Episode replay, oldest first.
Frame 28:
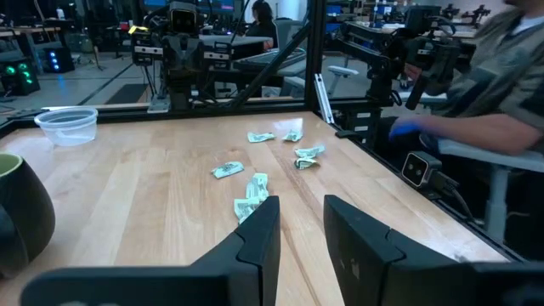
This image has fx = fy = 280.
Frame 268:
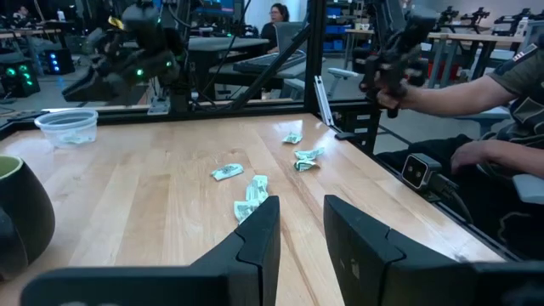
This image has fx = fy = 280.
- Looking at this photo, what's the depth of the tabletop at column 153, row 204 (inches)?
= 15.2
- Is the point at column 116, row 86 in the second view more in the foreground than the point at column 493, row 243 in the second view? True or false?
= false
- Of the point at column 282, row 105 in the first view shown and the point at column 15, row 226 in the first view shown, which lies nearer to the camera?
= point at column 15, row 226 in the first view shown
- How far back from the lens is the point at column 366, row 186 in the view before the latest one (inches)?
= 17.3
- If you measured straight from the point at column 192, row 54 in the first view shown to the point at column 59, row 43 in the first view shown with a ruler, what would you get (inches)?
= 211.7
